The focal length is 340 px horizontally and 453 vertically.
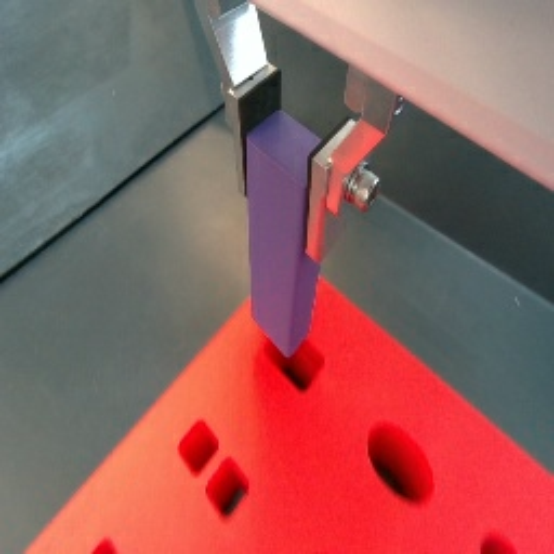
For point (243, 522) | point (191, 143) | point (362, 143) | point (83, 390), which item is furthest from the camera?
point (191, 143)

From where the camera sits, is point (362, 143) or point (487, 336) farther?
point (487, 336)

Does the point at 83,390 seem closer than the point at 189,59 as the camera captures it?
Yes

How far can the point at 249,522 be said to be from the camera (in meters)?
0.17

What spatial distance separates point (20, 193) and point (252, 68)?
12.44 inches

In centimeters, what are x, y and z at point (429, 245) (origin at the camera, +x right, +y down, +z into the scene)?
(15.0, -2.2, 31.7)

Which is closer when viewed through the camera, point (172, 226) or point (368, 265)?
point (368, 265)

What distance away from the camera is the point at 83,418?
0.832ft

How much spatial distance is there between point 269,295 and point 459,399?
0.399 feet

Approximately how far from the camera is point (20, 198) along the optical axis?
33.1 cm

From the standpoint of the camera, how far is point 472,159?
0.28m

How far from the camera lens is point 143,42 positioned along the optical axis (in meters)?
0.40

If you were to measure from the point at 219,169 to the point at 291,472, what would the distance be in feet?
0.90

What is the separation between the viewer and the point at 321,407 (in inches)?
7.79

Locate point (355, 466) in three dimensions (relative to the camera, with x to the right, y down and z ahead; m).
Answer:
(0.046, 0.077, 0.181)

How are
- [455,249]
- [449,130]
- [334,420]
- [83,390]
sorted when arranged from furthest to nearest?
[455,249] > [449,130] > [83,390] > [334,420]

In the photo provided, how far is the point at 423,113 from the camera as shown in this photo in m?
0.30

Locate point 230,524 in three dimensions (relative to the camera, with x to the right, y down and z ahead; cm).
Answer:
(-2.1, 9.5, 17.1)

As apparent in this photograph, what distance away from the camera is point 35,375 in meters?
0.27

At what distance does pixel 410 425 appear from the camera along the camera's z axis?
0.19 m

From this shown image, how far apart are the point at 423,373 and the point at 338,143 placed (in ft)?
0.45

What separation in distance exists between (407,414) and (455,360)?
0.09m

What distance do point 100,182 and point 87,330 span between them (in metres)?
0.14
